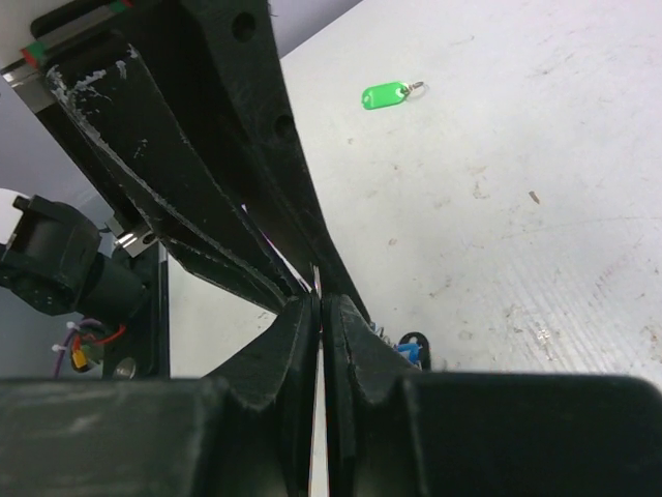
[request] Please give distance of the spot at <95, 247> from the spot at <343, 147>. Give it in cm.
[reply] Roughly 26.0 centimeters in a straight line.
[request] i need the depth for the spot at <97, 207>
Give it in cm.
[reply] I'd estimate 65.9 centimeters.
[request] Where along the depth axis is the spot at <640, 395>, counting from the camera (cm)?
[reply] Depth: 3.3 centimeters.
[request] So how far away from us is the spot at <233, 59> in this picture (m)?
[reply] It's about 0.123 meters away.
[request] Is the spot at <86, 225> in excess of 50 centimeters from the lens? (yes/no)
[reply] No.
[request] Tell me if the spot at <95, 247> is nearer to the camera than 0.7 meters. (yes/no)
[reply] Yes.
